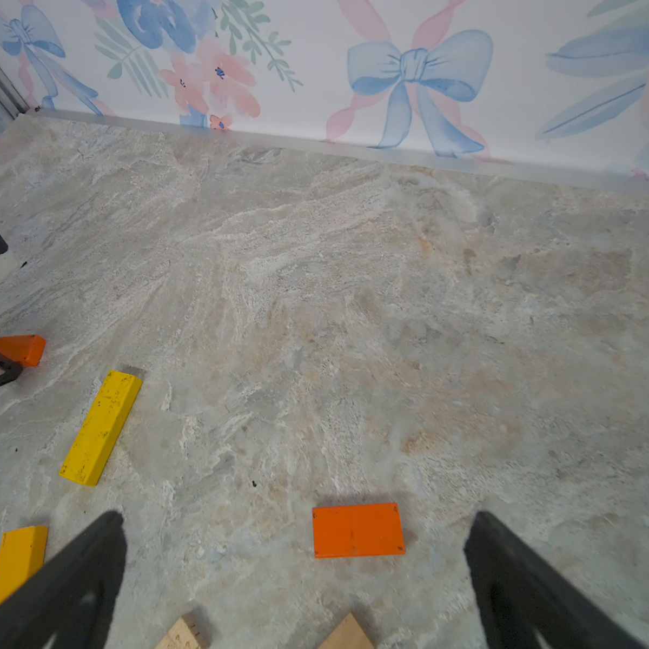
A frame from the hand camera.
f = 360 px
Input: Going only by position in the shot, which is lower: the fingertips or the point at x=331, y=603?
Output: The point at x=331, y=603.
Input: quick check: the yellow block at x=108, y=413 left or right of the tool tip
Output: left
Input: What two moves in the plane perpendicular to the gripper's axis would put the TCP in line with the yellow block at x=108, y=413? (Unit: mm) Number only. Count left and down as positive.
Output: [170, 121]
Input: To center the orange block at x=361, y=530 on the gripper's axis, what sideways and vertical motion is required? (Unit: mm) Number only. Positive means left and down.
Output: [-41, 142]
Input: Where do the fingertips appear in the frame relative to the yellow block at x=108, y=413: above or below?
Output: Below.
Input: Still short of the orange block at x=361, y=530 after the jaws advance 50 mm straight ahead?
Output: Yes.
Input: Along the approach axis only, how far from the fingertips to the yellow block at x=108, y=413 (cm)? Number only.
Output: 19.0
